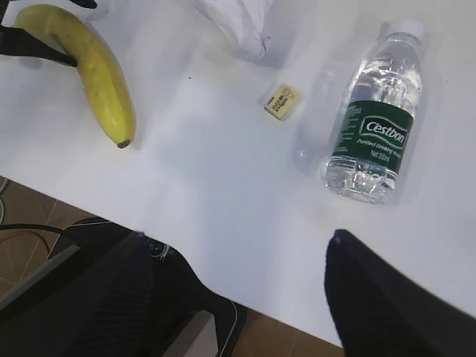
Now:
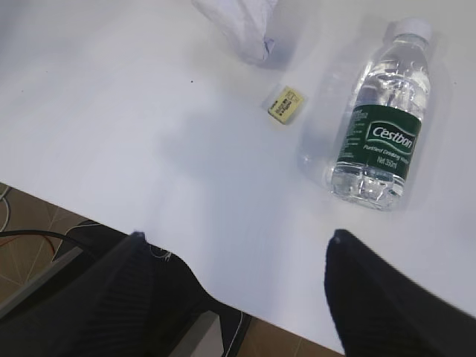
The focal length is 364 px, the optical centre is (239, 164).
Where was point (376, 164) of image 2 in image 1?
[370, 158]
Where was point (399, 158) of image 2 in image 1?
[391, 152]
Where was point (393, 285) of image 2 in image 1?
on the gripper
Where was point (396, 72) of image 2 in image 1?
[389, 69]
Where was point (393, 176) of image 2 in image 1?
[386, 170]
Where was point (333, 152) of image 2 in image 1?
[328, 147]
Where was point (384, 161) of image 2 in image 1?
[377, 154]
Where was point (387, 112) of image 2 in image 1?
[381, 108]
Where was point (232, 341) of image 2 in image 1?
[227, 339]
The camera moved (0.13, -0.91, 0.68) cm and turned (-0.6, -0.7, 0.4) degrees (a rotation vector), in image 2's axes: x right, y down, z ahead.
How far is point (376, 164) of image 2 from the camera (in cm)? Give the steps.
Same point in image 1: (370, 158)
Lens distortion: small
Without the rotation = (370, 158) rotated by (0.6, 0.7, -0.4) degrees = (375, 153)
Parallax in y = 153 − 164 = -11 px
Pixels from centre = 153 − 164 = -11 px
Depth = (focal length × move down − pixels from centre × move ahead) / parallax = (364 × (-0.91) − (-11) × 0.68) / (-11) = (-331.24 − (-7.48)) / (-11) = -323.76 / (-11) = 29.4 cm
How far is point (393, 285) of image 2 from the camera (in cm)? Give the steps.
Same point in image 1: it moves with the camera, so can't triangulate
Depth by eye ≈ 8.3 cm
